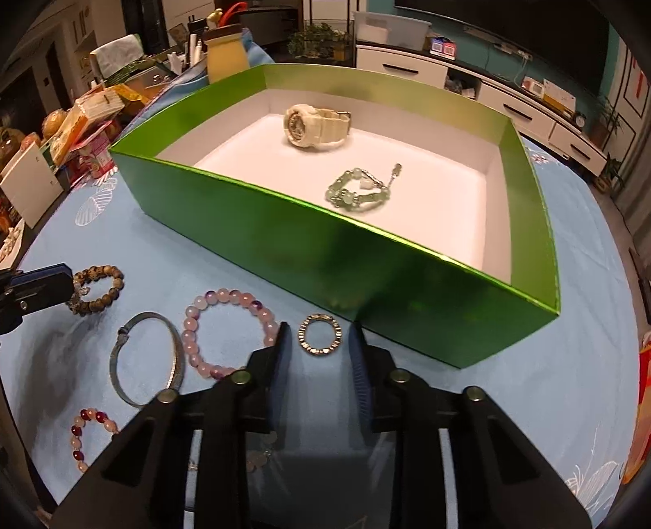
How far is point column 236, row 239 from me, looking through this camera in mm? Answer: That's 122 millimeters.
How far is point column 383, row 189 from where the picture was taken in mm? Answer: Roughly 183 millimeters from the viewpoint.
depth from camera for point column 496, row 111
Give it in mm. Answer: I'd estimate 157 millimeters.
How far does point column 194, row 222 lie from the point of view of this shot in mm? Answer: Its depth is about 134 millimeters.
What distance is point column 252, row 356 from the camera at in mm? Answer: The depth is 95 millimeters.
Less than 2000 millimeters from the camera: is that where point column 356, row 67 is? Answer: yes
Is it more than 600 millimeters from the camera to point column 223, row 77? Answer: no
